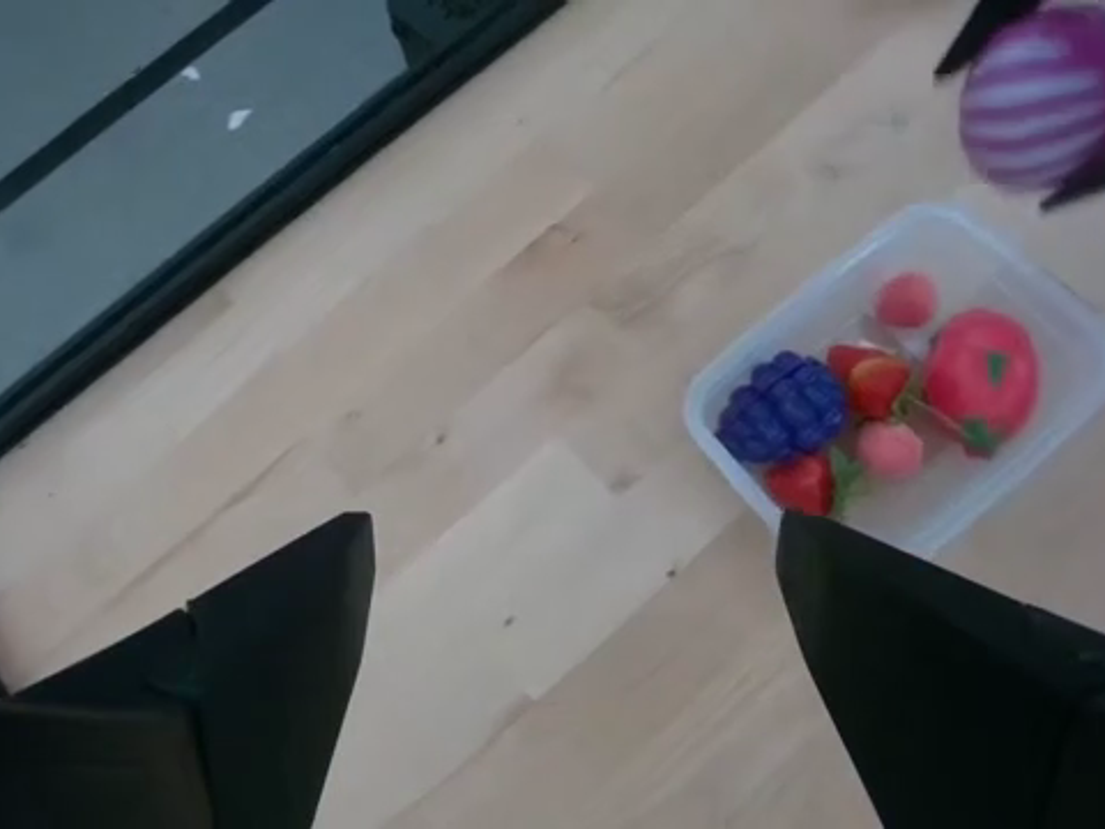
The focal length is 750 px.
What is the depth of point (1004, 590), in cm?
35.1
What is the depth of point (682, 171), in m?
0.431
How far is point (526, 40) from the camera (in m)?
0.467
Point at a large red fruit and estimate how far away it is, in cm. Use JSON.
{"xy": [981, 378], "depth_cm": 33.2}
